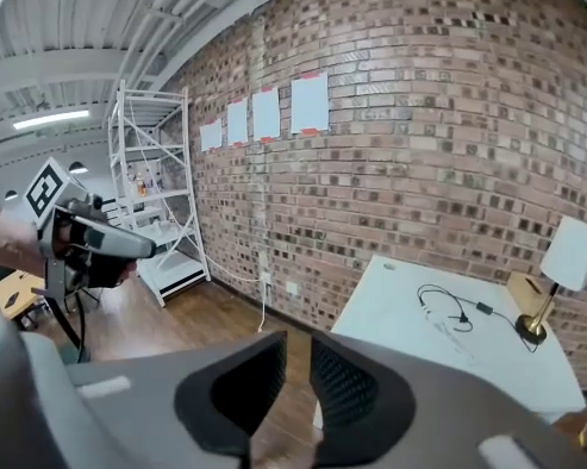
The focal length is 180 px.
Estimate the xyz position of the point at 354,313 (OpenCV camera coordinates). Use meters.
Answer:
(0.177, 0.231, 0.478)

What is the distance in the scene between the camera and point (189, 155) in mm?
1543

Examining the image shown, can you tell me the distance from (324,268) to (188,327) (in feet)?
4.053

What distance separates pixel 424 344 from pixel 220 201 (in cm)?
154.0

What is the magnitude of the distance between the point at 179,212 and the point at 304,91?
189.8 centimetres

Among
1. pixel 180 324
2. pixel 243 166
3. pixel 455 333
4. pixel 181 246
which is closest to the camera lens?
pixel 455 333

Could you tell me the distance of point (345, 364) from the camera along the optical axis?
0.237 ft

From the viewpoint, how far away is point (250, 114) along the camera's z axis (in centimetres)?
103.1

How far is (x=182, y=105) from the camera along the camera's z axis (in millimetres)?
1335

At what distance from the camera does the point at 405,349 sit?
34.2 cm

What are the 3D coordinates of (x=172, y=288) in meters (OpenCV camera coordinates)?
(-1.226, 0.532, 1.572)

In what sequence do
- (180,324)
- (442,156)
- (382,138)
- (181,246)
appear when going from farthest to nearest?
(181,246), (180,324), (382,138), (442,156)

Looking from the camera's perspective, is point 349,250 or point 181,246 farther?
point 181,246

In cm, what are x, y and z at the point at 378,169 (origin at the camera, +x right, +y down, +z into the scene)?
(37.5, -29.4, 73.2)

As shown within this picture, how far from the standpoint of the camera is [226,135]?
119.3 centimetres

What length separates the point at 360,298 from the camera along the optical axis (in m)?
0.545

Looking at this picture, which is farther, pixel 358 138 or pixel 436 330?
pixel 358 138

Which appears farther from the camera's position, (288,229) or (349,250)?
(288,229)

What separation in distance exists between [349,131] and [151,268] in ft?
7.599

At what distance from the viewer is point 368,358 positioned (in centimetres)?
6.8

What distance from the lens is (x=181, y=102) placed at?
132.7 cm

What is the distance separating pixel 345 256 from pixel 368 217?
9.82 inches

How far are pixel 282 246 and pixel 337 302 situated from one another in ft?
1.655
